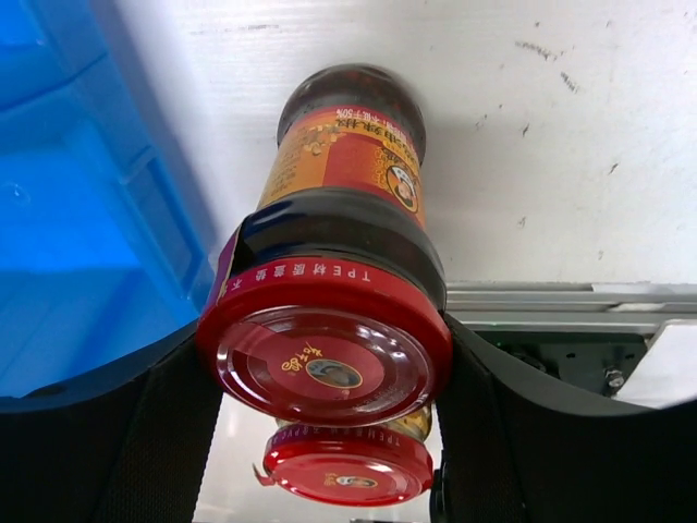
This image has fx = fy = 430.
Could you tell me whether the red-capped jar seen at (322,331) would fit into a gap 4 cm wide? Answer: nope
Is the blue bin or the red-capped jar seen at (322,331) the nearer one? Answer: the red-capped jar
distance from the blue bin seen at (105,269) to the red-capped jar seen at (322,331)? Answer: 24.7 cm
